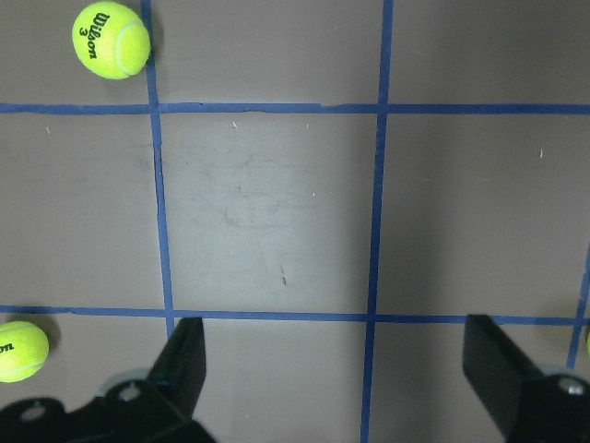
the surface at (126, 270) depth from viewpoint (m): 0.501
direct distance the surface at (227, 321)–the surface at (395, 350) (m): 0.204
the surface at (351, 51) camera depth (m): 0.432
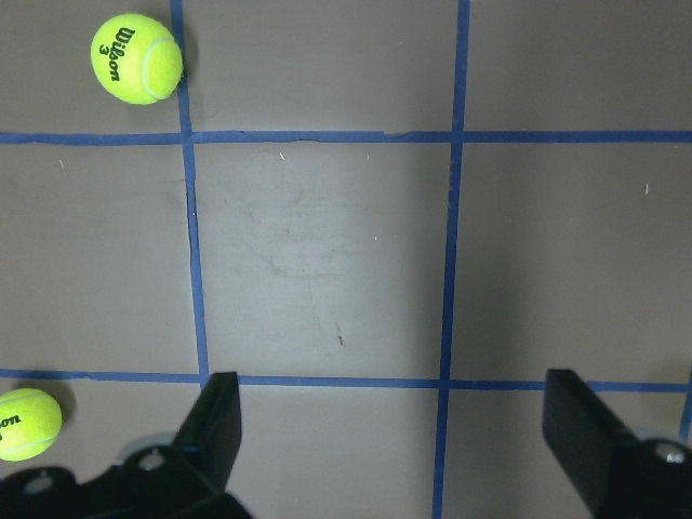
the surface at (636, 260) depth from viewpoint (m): 0.460
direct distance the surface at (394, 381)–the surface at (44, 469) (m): 0.424
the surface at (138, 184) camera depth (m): 0.462
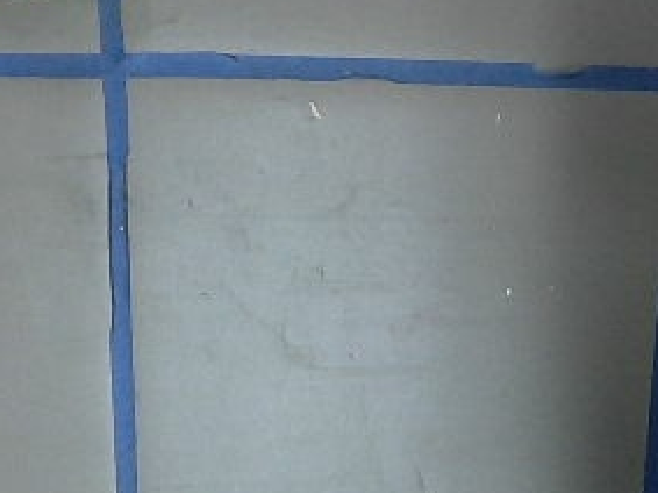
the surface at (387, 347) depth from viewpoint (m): 0.474
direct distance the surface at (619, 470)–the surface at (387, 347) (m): 0.117
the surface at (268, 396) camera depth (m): 0.485
